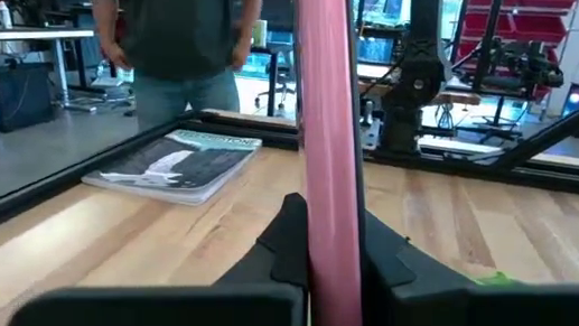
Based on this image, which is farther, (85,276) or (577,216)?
(577,216)

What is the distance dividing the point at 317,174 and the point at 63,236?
343mm

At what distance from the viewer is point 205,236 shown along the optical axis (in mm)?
345

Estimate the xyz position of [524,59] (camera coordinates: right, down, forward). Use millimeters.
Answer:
(1335, -585, 2023)

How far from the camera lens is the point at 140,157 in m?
0.50

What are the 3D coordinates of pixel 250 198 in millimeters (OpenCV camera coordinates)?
(-45, 41, 423)

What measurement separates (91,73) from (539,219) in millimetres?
4446

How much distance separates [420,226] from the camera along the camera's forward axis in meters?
0.39

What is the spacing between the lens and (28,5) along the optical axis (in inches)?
128.60

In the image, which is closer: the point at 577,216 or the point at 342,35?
the point at 342,35

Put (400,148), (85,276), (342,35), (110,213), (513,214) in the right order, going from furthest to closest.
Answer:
(400,148) → (513,214) → (110,213) → (85,276) → (342,35)

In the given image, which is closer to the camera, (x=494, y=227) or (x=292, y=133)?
(x=494, y=227)

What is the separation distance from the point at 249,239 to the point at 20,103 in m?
3.67

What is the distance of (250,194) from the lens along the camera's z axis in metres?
0.43

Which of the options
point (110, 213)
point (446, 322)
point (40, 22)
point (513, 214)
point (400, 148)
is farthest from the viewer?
point (40, 22)

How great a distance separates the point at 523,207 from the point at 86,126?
3603 millimetres

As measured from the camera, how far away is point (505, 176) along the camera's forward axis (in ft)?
1.66

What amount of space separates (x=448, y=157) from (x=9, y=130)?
11.948 feet

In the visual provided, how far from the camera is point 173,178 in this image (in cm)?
44.1

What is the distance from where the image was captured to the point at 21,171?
235.5 cm

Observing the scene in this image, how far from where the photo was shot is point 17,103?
3.11 m

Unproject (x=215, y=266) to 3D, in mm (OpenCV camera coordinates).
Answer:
(-62, 87, 308)
